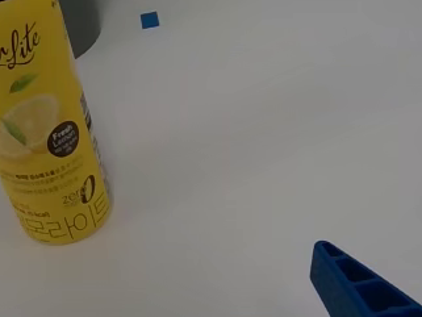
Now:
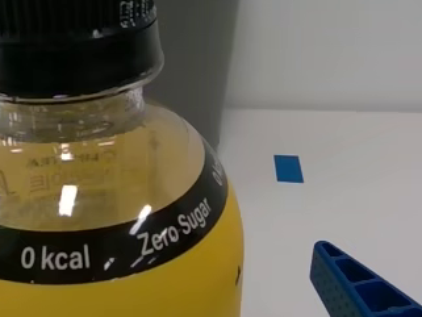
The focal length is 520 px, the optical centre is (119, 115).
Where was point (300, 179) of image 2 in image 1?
[157, 24]
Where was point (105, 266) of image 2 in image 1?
out of view
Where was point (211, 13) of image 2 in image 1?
out of view
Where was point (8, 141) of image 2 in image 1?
out of view
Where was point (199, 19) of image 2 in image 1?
out of view
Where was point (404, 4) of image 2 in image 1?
out of view
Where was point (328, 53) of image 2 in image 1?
out of view
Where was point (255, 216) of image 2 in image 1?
[128, 52]
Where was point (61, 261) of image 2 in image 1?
out of view
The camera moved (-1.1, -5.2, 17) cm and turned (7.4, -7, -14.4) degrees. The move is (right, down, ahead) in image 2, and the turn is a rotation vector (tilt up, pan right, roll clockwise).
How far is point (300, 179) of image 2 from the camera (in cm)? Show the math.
In image 1: (157, 24)
Lens distortion: small
Without the rotation = (157, 24) rotated by (-7.4, 7, 14.4) degrees = (234, 111)
Parallax in y = 111 - 179 = -68 px
Pixels from centre = 111 - 115 = -4 px
Depth = (focal length * move down - pixels from centre * move ahead) / parallax = (520 * (-5.2) - (-4) * 17) / (-68) = (-2704 - (-68)) / (-68) = -2636 / (-68) = 38.8 cm
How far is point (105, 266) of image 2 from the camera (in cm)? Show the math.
In image 1: out of view, so can't triangulate
Depth by eye ≈ 7.2 cm
